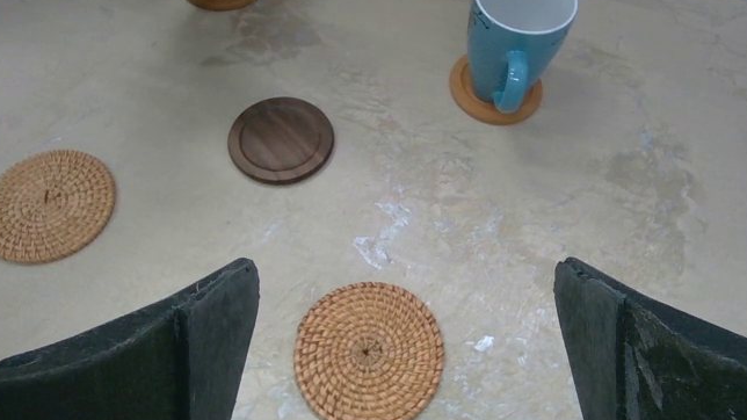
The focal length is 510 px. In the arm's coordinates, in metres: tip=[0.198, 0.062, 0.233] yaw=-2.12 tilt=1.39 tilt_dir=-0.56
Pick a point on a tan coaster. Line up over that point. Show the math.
Tan coaster: at (370, 341)
Where the gripper would land: (392, 391)
Gap right in the image ~ -0.016 m
Gap up in the image ~ 0.034 m
Image right, in the arm's axes = (cos(yaw), sin(yaw)) = (cos(-2.12), sin(-2.12)) = (-0.522, -0.853)
Image up, in the arm's axes = (-sin(yaw), cos(yaw)) = (0.853, -0.522)
Move = gap right * image right + gap up * image up = -0.016 * (-0.522, -0.853) + 0.034 * (0.853, -0.522) = (0.037, -0.004) m
Target = tip + move = (0.198, 0.062) + (0.037, -0.004) = (0.235, 0.058) m
Length of the move = sqrt(0.037**2 + (-0.004)**2) = 0.037 m
Lined up before moving (within 0.02 m)? 0.037 >= 0.02, so no
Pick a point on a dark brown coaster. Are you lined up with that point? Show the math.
Dark brown coaster: at (281, 135)
Where the gripper would land: (392, 391)
Gap right in the image ~ -0.100 m
Gap up in the image ~ 0.211 m
Image right, in the arm's axes = (cos(yaw), sin(yaw)) = (cos(-2.12), sin(-2.12)) = (-0.522, -0.853)
Image up, in the arm's axes = (-sin(yaw), cos(yaw)) = (0.853, -0.522)
Move = gap right * image right + gap up * image up = -0.100 * (-0.522, -0.853) + 0.211 * (0.853, -0.522) = (0.232, -0.025) m
Target = tip + move = (0.198, 0.062) + (0.232, -0.025) = (0.430, 0.037) m
Length of the move = sqrt(0.232**2 + (-0.025)**2) = 0.233 m
Lined up (within 0.02 m)? 0.233 >= 0.02, so no
